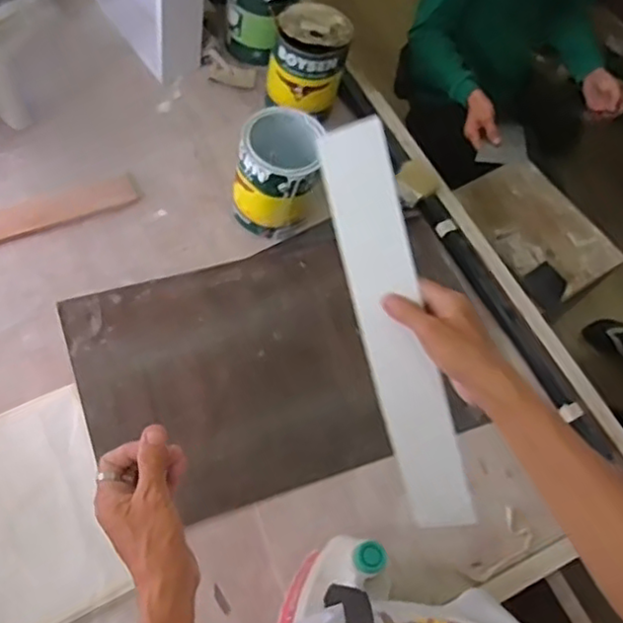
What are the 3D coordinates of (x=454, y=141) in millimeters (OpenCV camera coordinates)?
(338, -405, 1607)

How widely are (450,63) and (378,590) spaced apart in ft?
3.917

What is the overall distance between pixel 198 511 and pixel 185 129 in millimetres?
887

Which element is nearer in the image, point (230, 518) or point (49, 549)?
point (49, 549)

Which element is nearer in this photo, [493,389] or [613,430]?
[493,389]

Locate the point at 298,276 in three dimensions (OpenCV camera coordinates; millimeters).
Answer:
(-29, -68, 1305)

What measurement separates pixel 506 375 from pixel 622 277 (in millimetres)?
1576

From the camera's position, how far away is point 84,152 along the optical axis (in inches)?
54.79

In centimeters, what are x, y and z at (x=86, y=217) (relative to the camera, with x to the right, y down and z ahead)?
(-46.2, -19.1, 128.9)

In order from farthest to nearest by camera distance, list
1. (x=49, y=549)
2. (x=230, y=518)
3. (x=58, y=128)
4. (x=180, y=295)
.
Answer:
(x=58, y=128) > (x=180, y=295) > (x=230, y=518) > (x=49, y=549)

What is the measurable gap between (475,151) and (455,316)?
99.2 centimetres

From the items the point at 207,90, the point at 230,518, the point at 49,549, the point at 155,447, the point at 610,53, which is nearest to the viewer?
the point at 155,447

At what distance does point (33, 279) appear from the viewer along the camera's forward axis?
3.832ft

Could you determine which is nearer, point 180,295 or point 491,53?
point 180,295

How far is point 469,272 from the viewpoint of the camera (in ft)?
4.440

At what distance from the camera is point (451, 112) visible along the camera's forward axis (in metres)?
1.537

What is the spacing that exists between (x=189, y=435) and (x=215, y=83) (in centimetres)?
88.3

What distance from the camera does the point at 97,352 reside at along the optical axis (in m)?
1.111

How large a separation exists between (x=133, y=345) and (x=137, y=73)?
29.13 inches

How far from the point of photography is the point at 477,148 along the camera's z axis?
1466 mm

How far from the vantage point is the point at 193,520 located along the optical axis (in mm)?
1022

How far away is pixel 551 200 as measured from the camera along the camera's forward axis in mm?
1574

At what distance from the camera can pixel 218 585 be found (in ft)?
3.246
